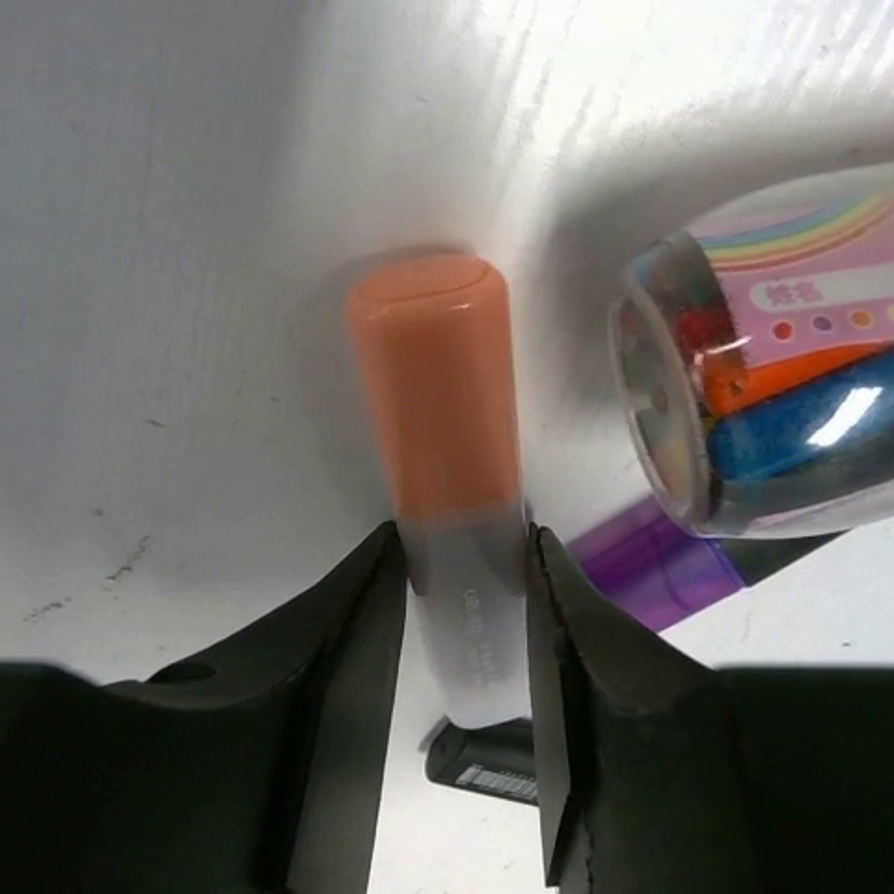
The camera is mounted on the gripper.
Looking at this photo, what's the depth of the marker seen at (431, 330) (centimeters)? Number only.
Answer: 10.7
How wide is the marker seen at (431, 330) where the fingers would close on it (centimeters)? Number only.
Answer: 2.3
